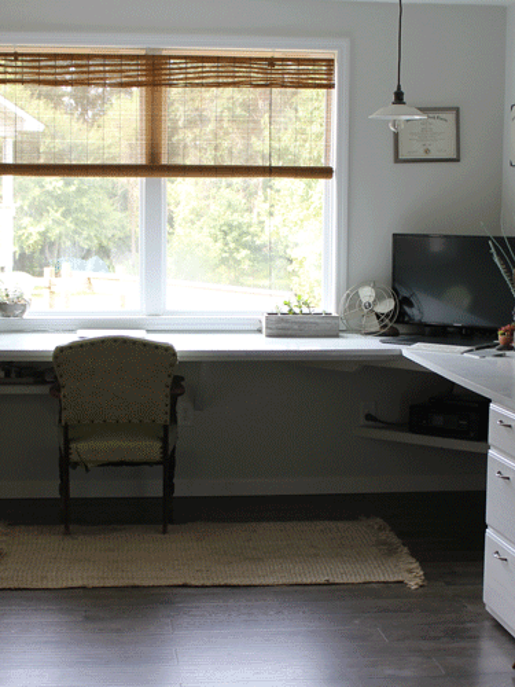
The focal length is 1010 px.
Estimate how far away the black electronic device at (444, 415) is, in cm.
454.3
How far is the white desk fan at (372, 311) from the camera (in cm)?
476.2
